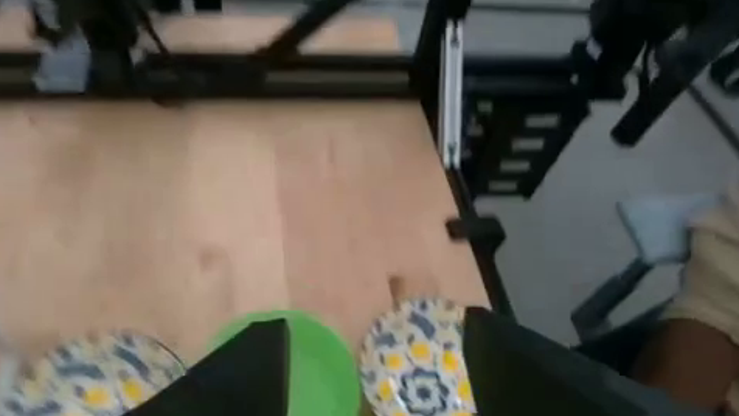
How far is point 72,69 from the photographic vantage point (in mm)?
529

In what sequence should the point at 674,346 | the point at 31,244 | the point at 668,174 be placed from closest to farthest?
1. the point at 31,244
2. the point at 674,346
3. the point at 668,174

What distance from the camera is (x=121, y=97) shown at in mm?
553

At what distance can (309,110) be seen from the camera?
1.958ft

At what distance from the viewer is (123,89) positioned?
0.55 meters

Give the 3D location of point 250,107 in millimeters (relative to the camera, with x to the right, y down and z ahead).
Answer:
(-139, -116, 582)

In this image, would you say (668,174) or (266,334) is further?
(668,174)

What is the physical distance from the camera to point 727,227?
50.1cm

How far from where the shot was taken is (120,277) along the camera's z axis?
41.8cm

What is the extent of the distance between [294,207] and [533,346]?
429 mm

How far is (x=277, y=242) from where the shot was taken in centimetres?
47.1

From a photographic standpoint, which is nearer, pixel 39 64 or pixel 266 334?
pixel 266 334

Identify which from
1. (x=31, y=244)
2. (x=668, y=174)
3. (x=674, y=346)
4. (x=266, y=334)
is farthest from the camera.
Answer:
(x=668, y=174)

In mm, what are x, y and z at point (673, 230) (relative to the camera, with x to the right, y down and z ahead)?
(338, 26, 590)

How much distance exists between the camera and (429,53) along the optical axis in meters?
0.58

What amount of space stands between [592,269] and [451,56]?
40.00 inches

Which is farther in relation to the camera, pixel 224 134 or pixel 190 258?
pixel 224 134

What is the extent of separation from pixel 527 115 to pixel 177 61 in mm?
443

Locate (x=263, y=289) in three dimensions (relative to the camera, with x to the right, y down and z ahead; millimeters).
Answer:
(-95, 72, 437)

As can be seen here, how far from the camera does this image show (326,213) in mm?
504

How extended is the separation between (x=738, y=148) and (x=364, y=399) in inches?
77.40

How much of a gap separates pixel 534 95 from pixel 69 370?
58.9 cm

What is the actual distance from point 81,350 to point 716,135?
6.964 ft
